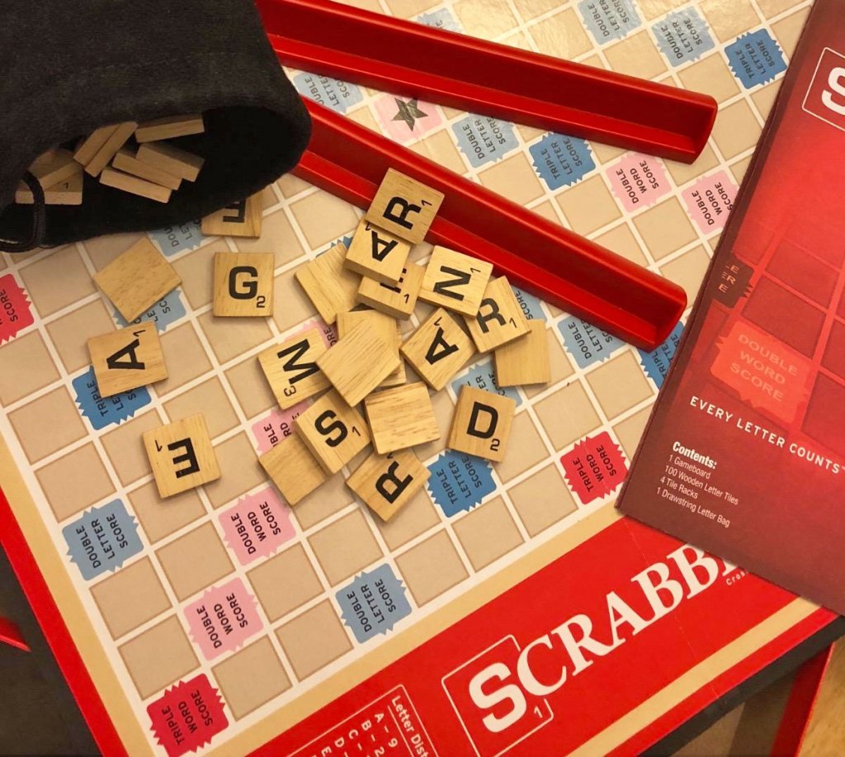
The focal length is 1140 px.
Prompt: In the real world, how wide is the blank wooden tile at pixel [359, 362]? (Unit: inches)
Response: 0.8in.

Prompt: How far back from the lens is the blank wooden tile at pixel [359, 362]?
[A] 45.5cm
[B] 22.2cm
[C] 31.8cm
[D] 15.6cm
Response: C

